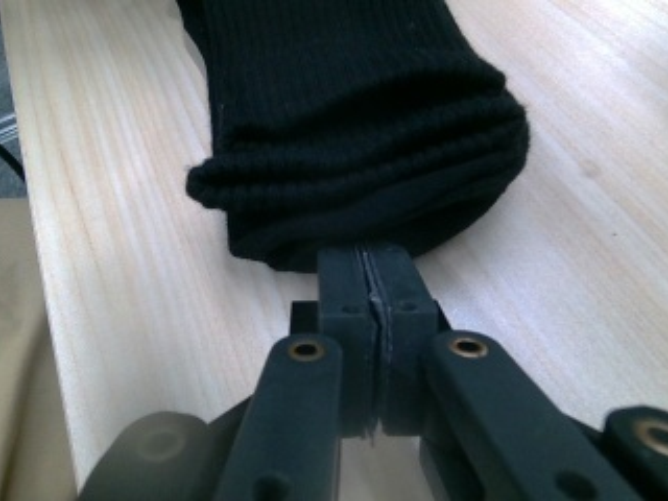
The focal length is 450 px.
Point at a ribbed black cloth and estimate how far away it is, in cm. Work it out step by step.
Location: (370, 126)
Edges: (213, 135), (527, 135)
Apparent span = 527 - 213 = 314 px
Actual span ≈ 7.4 cm
Distance from the camera = focal length × actual span / apparent span = 450 × 7.4 / 314 = 10.6 cm
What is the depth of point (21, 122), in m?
0.17
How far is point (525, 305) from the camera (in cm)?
11.0
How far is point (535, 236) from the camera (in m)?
0.12
